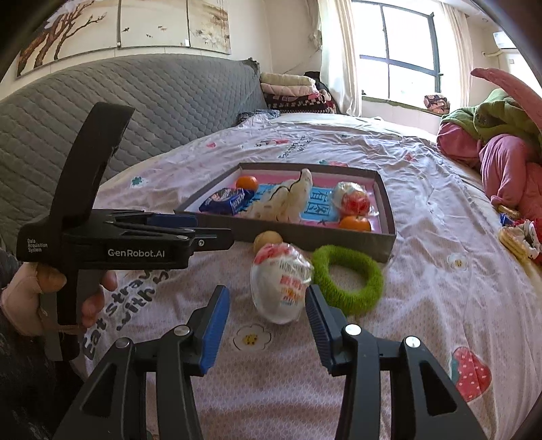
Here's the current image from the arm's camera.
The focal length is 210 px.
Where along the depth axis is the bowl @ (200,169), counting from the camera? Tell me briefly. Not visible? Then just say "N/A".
N/A
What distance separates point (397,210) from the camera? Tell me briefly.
Depth: 29.5 centimeters.
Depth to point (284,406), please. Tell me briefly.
Depth: 10.8 centimeters.
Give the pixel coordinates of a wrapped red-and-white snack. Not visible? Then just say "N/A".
(281,283)
